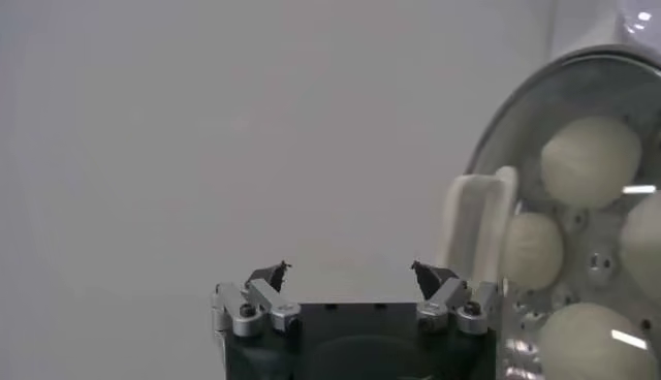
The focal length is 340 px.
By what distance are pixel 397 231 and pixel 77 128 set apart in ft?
1.883

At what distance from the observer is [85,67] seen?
0.579 meters

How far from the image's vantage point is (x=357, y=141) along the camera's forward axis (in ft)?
2.000

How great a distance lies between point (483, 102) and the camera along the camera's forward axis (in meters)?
0.626

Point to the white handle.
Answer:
(475, 229)

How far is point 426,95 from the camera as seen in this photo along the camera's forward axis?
62.4cm

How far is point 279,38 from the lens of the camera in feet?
2.026

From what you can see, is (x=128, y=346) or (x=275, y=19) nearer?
(x=128, y=346)

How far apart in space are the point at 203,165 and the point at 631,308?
57.3 cm

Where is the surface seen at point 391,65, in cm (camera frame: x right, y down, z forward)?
(11.0, -23.2, 62.6)

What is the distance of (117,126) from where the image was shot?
578 millimetres

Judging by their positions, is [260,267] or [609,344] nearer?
[609,344]

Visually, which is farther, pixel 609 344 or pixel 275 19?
pixel 275 19

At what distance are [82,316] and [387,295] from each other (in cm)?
50.7

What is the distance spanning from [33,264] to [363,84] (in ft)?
2.069

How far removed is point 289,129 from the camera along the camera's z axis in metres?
0.604

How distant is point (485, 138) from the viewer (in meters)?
0.370

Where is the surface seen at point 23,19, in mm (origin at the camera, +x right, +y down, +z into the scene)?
(-525, -292, 574)
